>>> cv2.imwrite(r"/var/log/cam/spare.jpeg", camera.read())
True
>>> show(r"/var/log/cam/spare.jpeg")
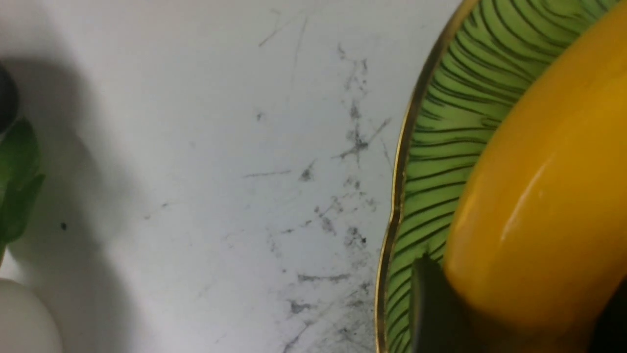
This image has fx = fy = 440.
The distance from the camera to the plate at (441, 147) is 131mm.
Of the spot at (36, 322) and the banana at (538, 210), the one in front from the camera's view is the banana at (538, 210).
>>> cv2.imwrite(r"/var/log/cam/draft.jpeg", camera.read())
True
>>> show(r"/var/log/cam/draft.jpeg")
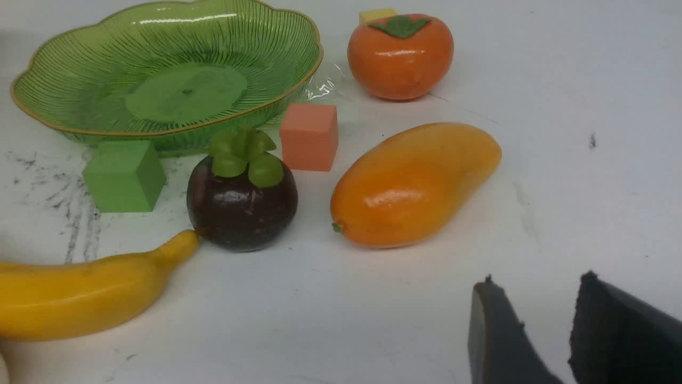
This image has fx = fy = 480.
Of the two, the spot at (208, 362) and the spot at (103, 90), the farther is the spot at (103, 90).
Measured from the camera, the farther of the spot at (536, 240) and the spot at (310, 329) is the spot at (536, 240).
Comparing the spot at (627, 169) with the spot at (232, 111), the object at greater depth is the spot at (232, 111).
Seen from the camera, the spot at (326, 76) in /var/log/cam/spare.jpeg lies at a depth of 172mm.
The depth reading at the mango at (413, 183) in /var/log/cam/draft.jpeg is 280mm.
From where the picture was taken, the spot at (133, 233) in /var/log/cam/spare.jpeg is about 184mm away.
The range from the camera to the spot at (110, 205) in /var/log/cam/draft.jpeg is 332mm.
